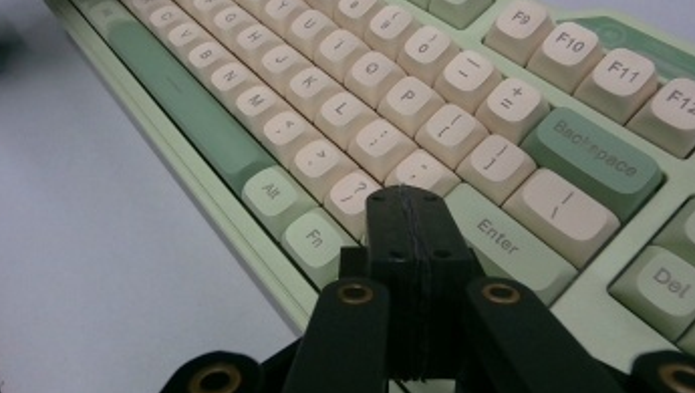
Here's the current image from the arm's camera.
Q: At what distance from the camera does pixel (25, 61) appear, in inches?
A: 10.0
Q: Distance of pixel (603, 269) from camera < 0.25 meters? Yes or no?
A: Yes
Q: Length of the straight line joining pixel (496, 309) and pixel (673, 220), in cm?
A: 8.3
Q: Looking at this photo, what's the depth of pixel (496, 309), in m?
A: 0.063
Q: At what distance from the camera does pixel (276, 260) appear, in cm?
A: 13.8
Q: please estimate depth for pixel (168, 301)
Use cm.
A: 16.5
